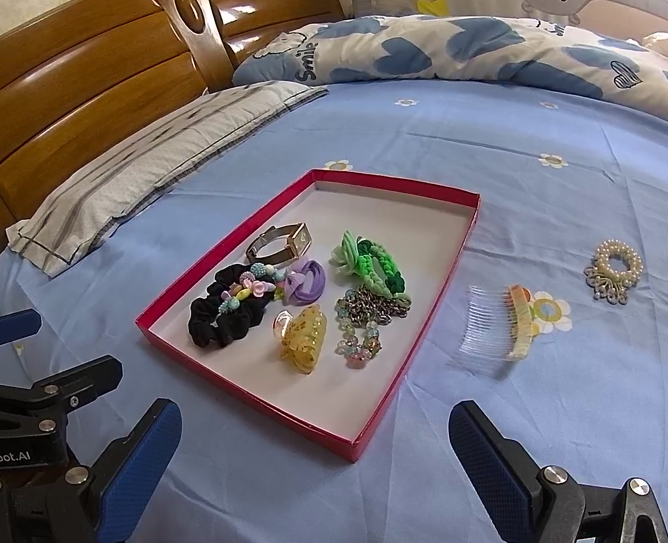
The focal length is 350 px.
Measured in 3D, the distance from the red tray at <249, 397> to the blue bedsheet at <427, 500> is 121 millimeters.
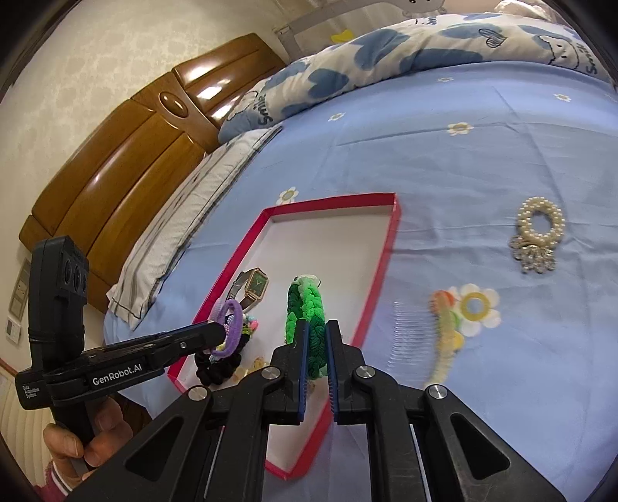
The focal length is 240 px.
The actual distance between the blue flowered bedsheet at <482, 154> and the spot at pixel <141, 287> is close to 707 millimeters.
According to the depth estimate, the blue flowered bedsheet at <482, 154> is 232 millimeters from the camera.
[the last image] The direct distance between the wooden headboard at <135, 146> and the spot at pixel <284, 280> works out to 949 millimeters.
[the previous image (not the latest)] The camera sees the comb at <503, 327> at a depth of 235 millimeters.
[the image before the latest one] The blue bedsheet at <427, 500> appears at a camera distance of 152 millimeters.
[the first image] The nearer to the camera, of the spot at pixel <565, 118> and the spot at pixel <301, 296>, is the spot at pixel <301, 296>.
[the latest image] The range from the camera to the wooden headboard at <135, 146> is 679 millimeters.
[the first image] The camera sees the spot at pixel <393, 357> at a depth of 232 millimeters.
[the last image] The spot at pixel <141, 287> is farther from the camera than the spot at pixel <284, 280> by 178 millimeters.
